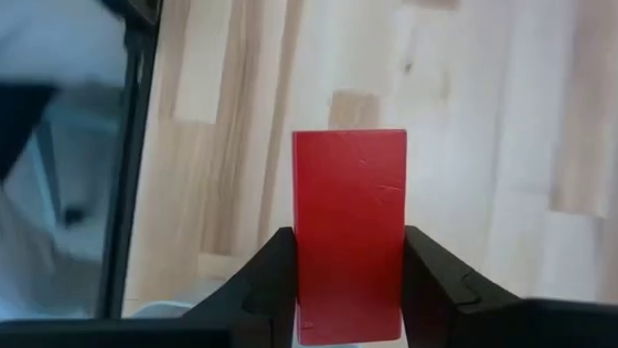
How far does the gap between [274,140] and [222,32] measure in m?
0.088

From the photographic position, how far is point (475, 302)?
6.2 cm

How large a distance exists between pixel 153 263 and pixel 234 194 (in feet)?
0.264

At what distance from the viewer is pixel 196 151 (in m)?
0.262

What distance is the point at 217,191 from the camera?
0.263 metres

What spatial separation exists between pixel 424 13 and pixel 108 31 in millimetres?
231

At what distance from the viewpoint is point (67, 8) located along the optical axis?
0.260 meters

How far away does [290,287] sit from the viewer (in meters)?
0.083

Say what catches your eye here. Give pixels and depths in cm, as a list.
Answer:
- red block [349,235]: 9.4 cm

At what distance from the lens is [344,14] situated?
10.30 inches

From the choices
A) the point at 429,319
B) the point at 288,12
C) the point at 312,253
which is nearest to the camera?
the point at 429,319

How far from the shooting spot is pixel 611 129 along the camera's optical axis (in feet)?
0.861

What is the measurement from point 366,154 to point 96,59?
0.838ft

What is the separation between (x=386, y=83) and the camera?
0.859 ft

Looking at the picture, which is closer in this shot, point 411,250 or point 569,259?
point 411,250

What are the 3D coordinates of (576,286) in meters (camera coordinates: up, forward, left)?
(-0.084, 0.263, -0.199)

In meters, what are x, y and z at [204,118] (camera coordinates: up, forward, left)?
(0.041, 0.262, 0.077)

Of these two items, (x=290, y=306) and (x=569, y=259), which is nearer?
(x=290, y=306)
